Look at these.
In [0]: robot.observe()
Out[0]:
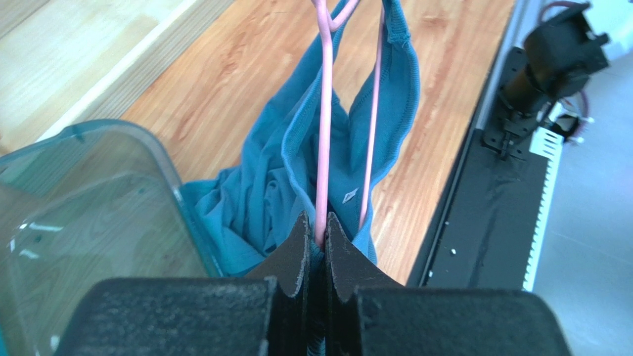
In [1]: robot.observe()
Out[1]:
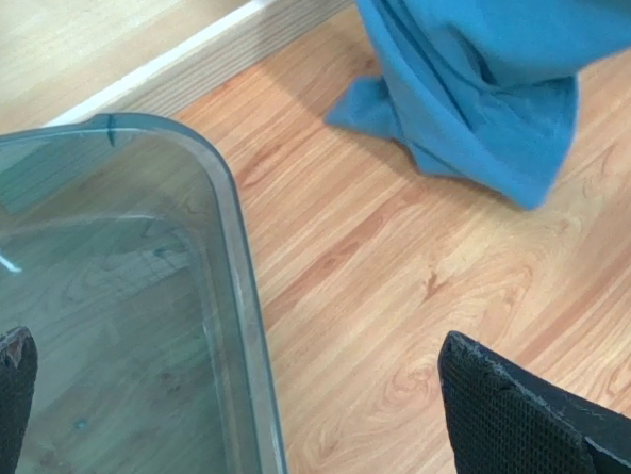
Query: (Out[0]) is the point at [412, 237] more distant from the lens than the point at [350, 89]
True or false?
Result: false
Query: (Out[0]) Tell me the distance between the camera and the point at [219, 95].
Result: 47.0 centimeters from the camera.
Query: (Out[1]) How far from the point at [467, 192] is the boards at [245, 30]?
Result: I get 21.3 centimeters.
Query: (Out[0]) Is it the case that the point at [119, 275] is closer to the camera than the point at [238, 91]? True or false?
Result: true
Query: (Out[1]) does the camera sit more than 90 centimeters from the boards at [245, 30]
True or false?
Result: false
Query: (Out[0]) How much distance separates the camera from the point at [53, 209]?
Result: I'd say 39.9 centimeters.
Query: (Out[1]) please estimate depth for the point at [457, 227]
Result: Looks like 52.2 centimeters.
